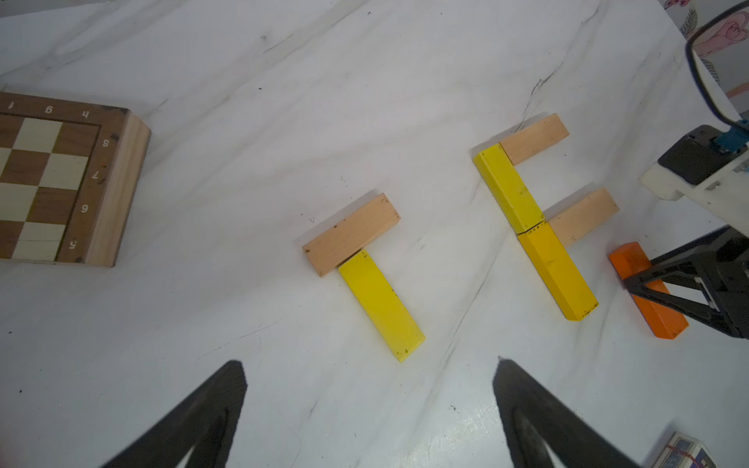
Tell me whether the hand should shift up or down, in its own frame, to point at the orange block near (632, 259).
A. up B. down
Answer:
B
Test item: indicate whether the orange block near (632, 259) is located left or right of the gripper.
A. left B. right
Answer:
B
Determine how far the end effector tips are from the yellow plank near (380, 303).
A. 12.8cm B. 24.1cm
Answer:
A
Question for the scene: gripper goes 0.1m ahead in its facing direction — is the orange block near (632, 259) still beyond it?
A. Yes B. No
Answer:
A
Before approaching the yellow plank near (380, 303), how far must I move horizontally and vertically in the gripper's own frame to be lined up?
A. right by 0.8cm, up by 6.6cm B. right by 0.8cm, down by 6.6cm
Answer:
B
